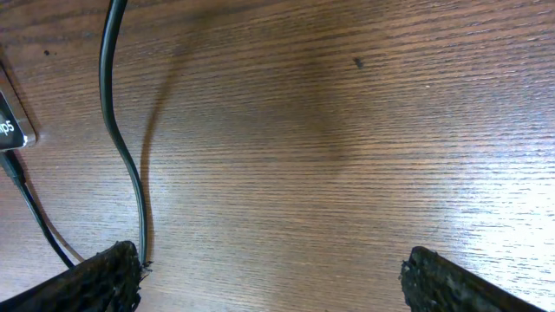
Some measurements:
Should the end effector go left or right so it's aligned with the phone?
=> My answer: left.
How far must the jaws travel forward to reach the level of the phone in millimeters?
=> About 97 millimetres.
